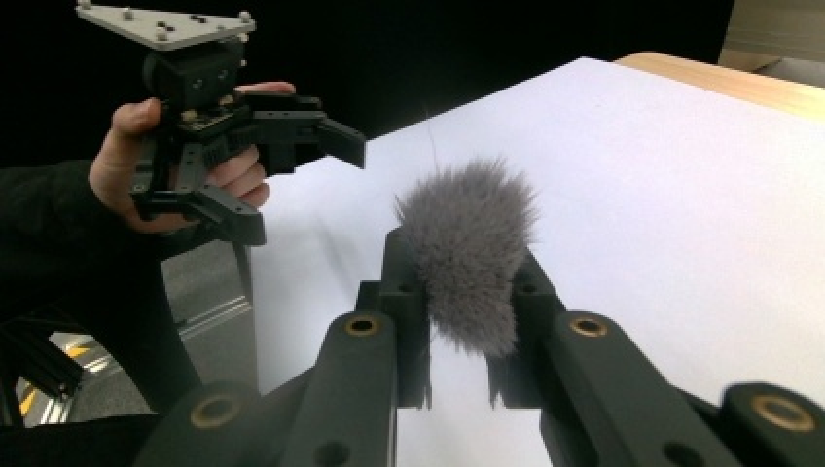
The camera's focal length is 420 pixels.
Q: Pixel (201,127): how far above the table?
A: 15.1 centimeters
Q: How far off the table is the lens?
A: 22.9 centimeters
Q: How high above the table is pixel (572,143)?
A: 0.0 centimeters
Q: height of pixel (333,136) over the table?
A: 11.4 centimeters
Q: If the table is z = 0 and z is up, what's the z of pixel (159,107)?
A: 16.8 centimeters
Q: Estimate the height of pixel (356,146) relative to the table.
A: 10.8 centimeters
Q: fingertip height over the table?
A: 15.4 centimeters
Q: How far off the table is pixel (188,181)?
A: 14.0 centimeters
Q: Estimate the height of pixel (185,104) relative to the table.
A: 16.4 centimeters
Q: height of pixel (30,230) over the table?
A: 10.8 centimeters
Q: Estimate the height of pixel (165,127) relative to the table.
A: 15.7 centimeters
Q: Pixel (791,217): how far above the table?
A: 0.0 centimeters
